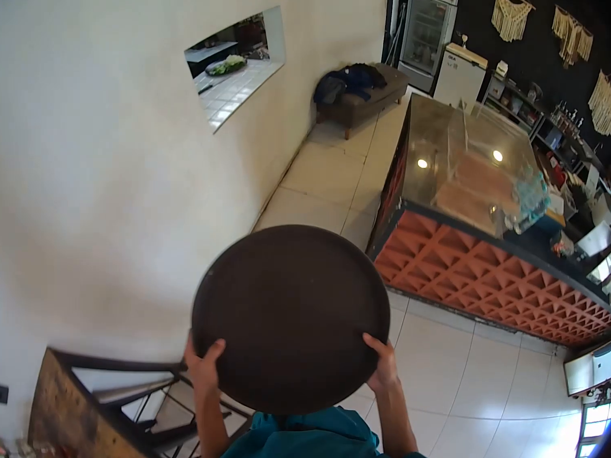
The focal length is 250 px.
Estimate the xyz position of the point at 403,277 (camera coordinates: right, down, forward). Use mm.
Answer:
(597, 286, 1402)

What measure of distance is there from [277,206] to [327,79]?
4.057 feet

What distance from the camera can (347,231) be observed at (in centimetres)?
176.8

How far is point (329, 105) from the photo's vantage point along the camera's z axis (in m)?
1.991

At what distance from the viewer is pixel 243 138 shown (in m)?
1.236

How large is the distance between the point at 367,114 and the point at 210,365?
230.1cm

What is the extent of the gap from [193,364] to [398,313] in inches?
55.67

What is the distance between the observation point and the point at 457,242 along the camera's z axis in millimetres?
916

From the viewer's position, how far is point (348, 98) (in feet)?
6.182

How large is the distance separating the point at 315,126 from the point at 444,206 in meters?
1.798

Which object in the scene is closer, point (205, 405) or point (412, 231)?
point (205, 405)

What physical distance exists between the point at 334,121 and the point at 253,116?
1240 mm

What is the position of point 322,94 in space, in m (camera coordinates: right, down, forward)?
(0.179, -1.179, 1.964)

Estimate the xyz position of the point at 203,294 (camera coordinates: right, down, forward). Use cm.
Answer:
(-16.8, 11.0, 37.9)

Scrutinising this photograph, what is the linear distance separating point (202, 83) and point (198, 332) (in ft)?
4.575

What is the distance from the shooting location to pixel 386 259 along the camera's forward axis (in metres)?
1.311

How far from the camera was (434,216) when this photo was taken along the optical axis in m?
0.837

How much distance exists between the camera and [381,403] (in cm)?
36.0

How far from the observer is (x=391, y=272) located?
1.426 m
